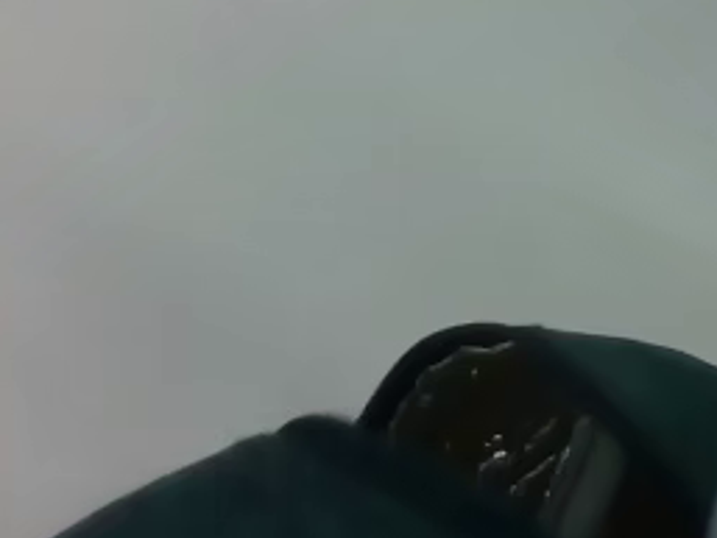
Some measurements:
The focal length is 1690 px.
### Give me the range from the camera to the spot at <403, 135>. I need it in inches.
about 21.9 in

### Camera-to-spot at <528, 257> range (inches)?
about 20.9 in

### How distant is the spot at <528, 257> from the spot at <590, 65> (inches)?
about 4.1 in

